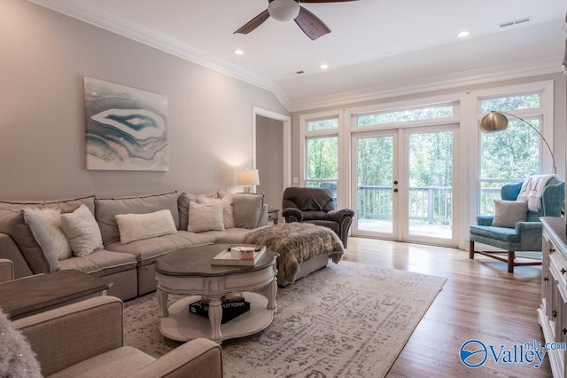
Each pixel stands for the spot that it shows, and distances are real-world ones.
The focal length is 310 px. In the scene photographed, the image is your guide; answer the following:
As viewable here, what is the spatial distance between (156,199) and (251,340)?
89.4 inches

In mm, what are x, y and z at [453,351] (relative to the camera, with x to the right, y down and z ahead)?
(1114, 1068, 2068)

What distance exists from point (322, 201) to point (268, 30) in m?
2.70

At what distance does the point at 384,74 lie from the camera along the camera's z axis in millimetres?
5316

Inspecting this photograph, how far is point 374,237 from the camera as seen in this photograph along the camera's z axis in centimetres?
588

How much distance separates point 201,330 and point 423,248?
3999 millimetres

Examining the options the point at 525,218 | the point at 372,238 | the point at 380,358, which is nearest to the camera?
the point at 380,358

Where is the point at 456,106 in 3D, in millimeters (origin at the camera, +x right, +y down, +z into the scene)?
(2752, -1316, 5004)

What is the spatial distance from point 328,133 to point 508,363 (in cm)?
484

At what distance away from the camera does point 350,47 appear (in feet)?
14.6

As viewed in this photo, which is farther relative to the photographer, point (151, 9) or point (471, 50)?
point (471, 50)

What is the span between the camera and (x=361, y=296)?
9.77 feet

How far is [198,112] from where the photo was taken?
4.66m

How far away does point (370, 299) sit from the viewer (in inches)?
115

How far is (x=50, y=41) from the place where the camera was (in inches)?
122

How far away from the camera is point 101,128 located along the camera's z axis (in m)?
3.47

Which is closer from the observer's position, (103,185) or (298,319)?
(298,319)

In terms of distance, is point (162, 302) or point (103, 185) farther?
point (103, 185)

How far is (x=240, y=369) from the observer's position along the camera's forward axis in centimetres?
186

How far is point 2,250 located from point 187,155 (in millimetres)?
2672

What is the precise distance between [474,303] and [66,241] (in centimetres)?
362

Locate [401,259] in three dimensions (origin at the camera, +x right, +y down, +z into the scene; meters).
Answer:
(1.64, 0.98, 4.37)

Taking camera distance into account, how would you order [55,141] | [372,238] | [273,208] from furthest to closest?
[273,208], [372,238], [55,141]
